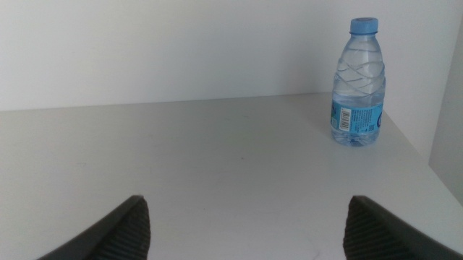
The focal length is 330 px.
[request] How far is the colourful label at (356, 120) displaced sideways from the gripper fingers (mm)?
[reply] 153 mm right
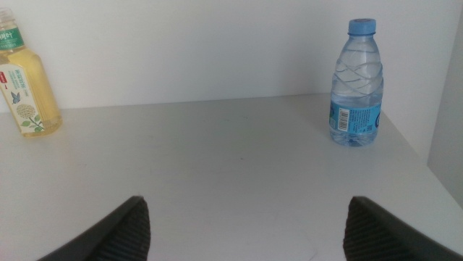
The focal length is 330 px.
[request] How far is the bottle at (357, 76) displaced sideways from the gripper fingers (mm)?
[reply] 149 mm right
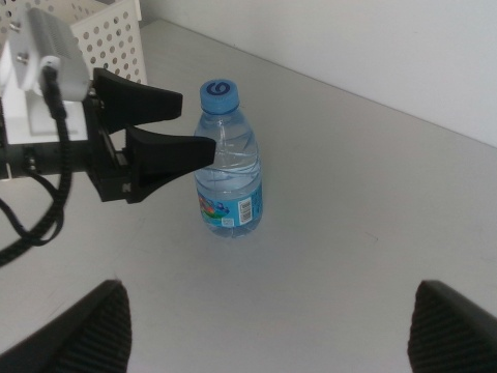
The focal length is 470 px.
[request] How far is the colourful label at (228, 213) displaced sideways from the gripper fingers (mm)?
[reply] 24 mm left
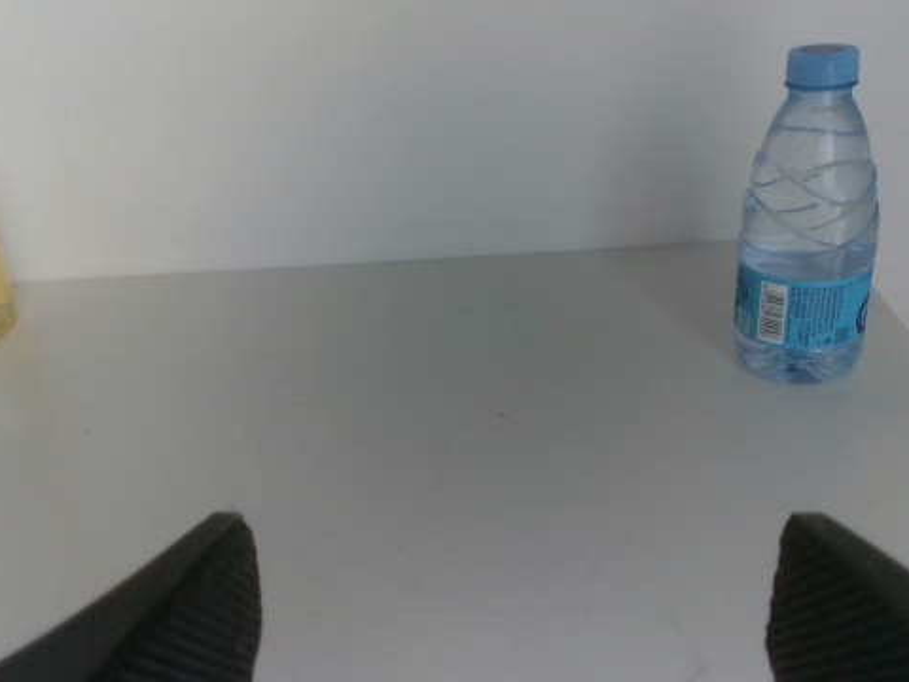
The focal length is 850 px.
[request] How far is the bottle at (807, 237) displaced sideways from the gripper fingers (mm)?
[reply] 152 mm right
